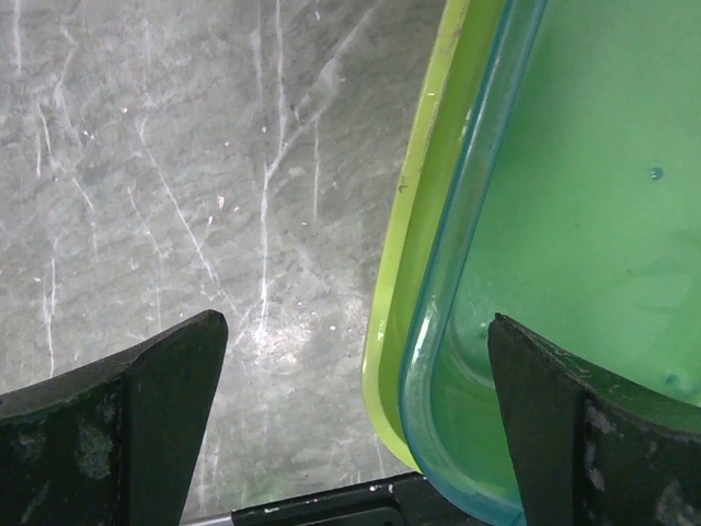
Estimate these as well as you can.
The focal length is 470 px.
To be level with the lime-yellow outer tub at column 409, row 229, the gripper must still advance 0.06 metres.
Seen from the wrist camera, the lime-yellow outer tub at column 409, row 229 is offset from the fingertips by 0.02 metres to the right.
